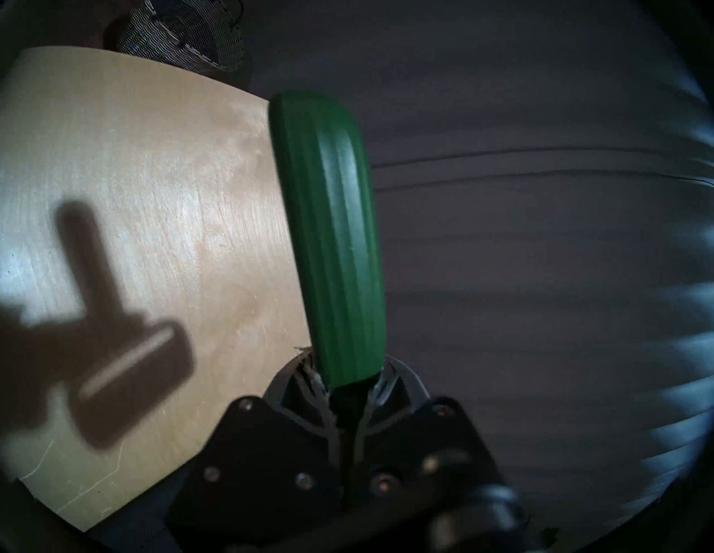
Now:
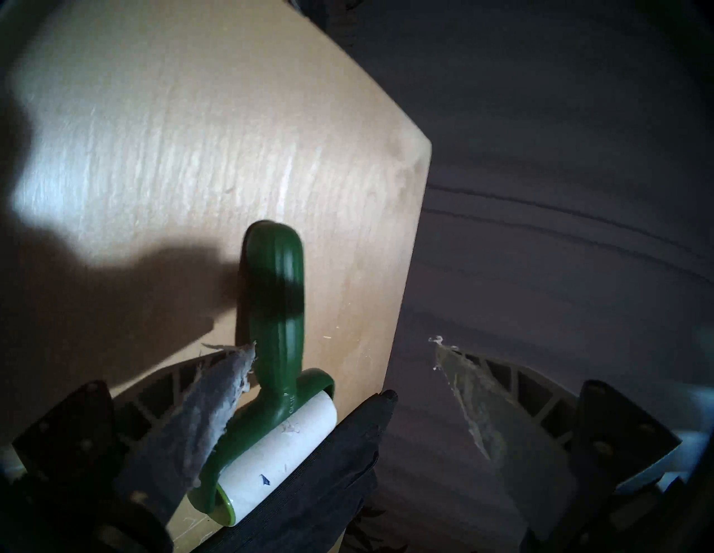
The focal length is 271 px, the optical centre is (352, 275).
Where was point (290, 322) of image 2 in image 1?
[77, 269]
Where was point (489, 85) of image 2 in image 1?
[380, 55]
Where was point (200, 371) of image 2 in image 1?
on the gripper
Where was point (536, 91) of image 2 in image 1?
[425, 46]
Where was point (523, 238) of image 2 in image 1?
[454, 190]
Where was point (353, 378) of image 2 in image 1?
[265, 353]
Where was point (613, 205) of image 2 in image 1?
[533, 129]
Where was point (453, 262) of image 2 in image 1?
[398, 233]
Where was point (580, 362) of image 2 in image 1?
[552, 293]
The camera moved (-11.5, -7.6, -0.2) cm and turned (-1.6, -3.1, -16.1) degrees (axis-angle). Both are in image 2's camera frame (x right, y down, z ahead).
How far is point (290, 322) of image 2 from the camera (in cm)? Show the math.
Match in image 1: (77, 269)
Lens distortion: too large to triangulate
Depth ~ 14.1 cm
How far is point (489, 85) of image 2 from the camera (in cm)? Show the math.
Match in image 1: (380, 55)
Lens distortion: too large to triangulate
Depth ~ 82.3 cm
